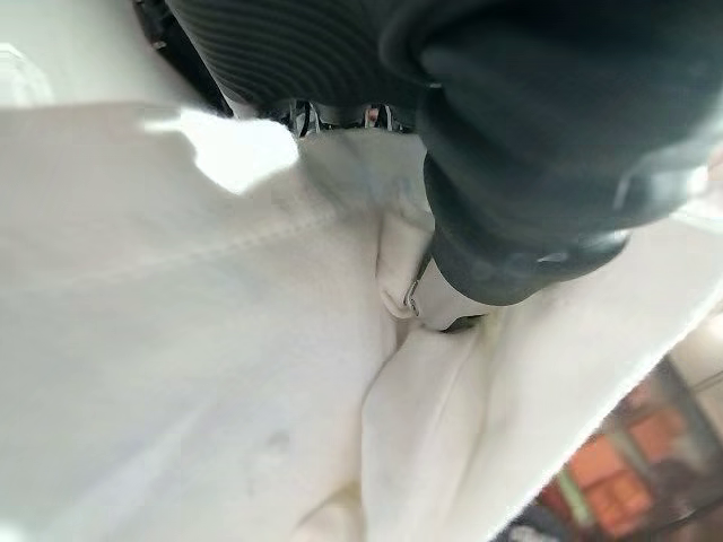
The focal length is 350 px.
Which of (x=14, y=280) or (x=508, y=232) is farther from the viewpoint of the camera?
(x=14, y=280)

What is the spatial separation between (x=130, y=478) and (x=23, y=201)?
0.276 feet

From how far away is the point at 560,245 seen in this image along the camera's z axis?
7.4 cm

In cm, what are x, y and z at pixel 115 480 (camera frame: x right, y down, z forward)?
(-7.3, 5.5, 10.2)

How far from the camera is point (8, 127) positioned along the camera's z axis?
0.311 feet

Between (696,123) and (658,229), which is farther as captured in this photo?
(658,229)

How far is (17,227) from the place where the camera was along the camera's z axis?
0.10 m

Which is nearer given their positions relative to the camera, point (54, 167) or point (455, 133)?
point (455, 133)

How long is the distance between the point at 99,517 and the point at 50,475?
18 mm

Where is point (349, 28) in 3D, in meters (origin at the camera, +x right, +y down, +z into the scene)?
(-0.006, -0.075, 0.101)

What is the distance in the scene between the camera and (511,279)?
7.3 cm

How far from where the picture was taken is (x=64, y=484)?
96 mm

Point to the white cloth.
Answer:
[171, 340]

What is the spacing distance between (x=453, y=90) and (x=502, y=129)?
0.01 m

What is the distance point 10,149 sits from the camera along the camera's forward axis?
0.10 metres

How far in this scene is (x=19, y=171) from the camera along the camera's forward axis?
97 mm

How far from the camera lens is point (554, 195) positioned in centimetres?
6.2
